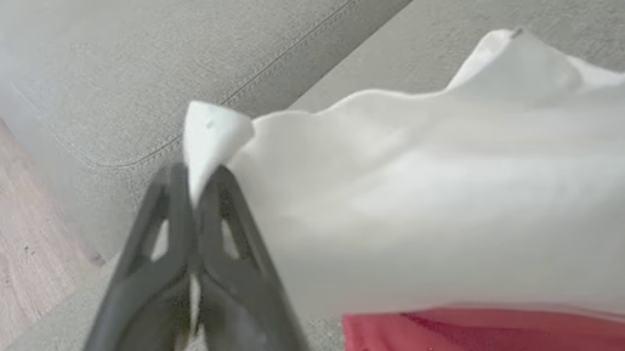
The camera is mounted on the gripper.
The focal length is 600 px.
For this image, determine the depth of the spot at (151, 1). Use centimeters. The spot at (151, 1) sits about 70 cm away.
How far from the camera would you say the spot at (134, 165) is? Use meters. It's about 0.50 m away.
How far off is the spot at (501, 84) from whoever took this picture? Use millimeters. 143 mm from the camera.
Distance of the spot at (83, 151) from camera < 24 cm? No.
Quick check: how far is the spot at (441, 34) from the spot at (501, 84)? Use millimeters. I'd say 255 mm.
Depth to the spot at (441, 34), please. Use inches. 15 in or so.
